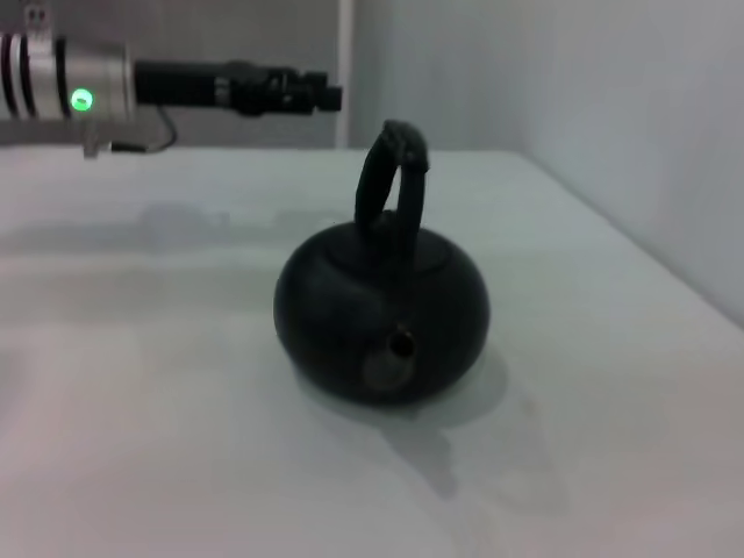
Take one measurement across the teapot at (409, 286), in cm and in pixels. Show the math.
True span ≈ 11.2 cm
Opposite edges: (328, 229), (485, 340)
Span in pixels = √((485 − 328)² + (340 − 229)²) = 192 px
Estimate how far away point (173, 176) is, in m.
0.69
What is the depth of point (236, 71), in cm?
48.9
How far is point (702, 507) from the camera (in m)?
0.36
